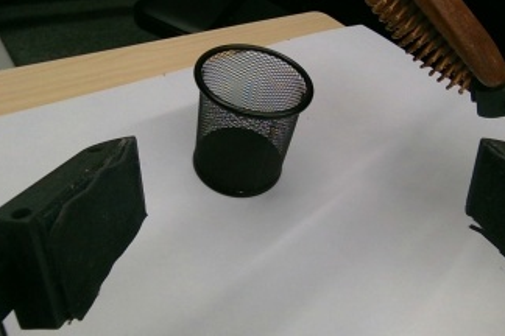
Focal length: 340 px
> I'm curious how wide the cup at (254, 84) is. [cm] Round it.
roughly 8 centimetres
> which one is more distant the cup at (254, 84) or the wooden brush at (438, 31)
The cup is deeper.
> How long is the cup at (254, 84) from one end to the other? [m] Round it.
Approximately 0.13 metres.
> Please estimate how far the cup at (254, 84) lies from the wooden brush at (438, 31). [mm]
152 millimetres or so.
